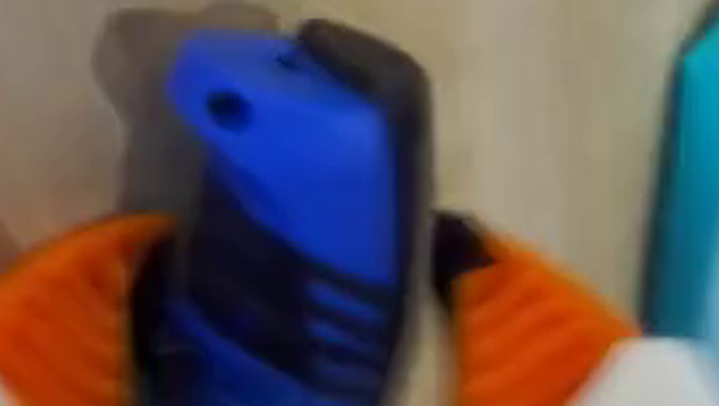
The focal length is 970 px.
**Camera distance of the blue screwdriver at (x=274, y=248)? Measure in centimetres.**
approx. 17.7cm

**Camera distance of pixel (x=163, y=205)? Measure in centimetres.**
approx. 19.8cm

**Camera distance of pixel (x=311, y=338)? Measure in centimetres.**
approx. 18.1cm

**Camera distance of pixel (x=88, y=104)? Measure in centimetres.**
approx. 17.5cm

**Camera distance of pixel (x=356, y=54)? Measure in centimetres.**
approx. 17.9cm

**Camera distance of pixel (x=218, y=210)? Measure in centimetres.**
approx. 17.8cm

